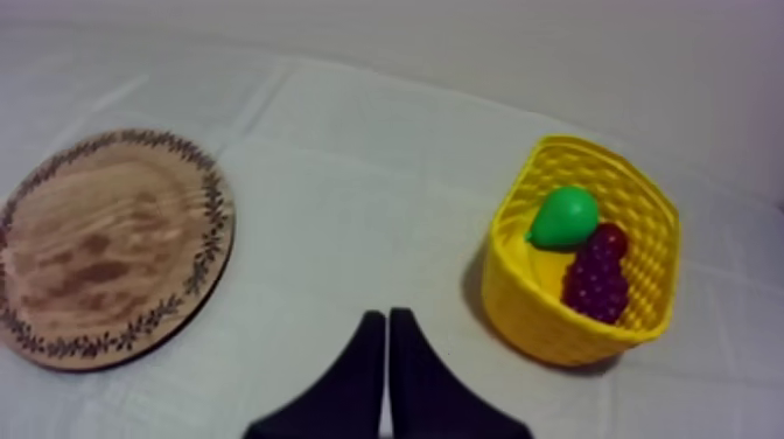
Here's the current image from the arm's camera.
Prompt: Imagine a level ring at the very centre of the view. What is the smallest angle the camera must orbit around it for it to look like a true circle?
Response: 39 degrees

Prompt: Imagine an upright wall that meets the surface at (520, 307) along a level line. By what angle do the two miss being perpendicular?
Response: 82 degrees

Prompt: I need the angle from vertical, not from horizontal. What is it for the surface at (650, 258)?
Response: 21 degrees

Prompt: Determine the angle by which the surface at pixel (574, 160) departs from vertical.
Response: 5 degrees

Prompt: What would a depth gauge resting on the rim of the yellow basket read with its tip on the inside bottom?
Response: 102mm

